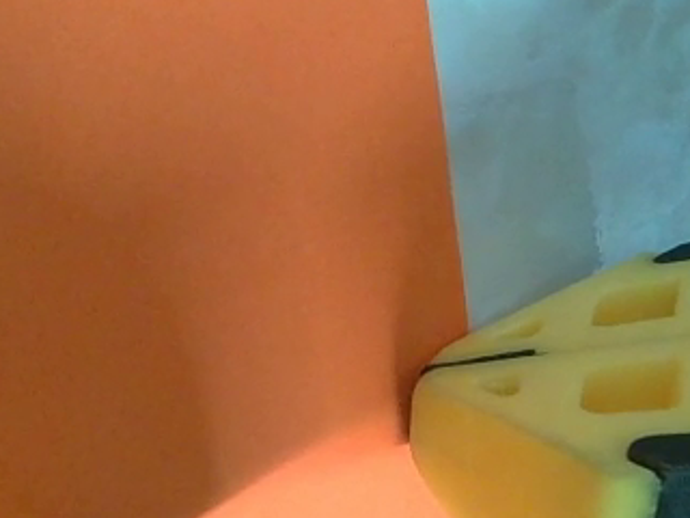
Looking through the camera, the spot at pixel [363, 80] is about 0.106 metres away.
Looking through the camera, the spot at pixel [74, 359] is about 0.090 metres away.
Looking through the camera, the spot at pixel [173, 106] is about 0.091 metres away.
Looking through the camera, the spot at pixel [359, 365] is about 0.114 metres away.
Looking through the camera, the spot at pixel [160, 434] is about 0.098 metres away.
Looking through the camera, the spot at pixel [100, 503] is about 0.095 metres away.
The range from the camera to the spot at pixel [559, 402] is 0.099 metres.
The distance separating the spot at pixel [100, 503] and the spot at pixel [160, 434] is roughly 0.011 metres.
